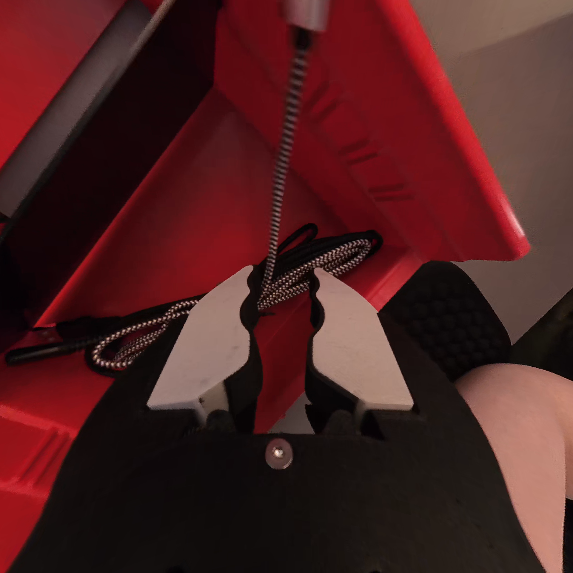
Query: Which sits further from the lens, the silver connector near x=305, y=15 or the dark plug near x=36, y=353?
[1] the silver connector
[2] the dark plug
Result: 2
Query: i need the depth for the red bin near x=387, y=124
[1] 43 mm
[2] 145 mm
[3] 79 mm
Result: 3
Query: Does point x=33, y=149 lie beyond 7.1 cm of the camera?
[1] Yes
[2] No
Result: 1
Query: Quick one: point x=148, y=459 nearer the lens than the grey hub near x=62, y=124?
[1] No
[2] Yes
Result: 2
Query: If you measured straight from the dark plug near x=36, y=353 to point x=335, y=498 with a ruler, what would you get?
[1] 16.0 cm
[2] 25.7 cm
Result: 1
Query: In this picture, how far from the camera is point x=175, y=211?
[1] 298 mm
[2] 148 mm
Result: 2
